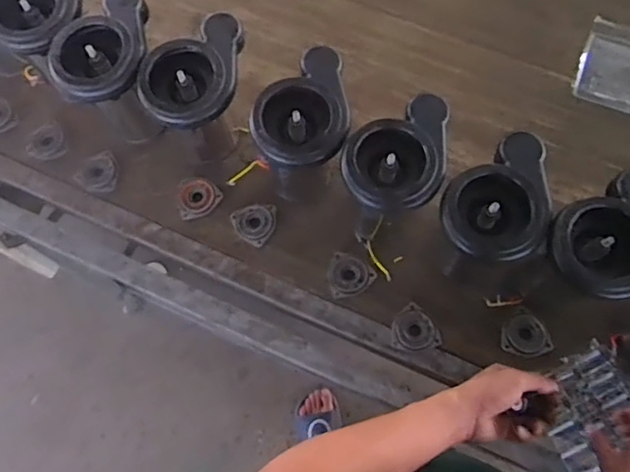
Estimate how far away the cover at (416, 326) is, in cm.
79.4
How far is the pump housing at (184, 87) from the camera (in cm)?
80.6
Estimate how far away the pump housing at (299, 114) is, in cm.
78.5
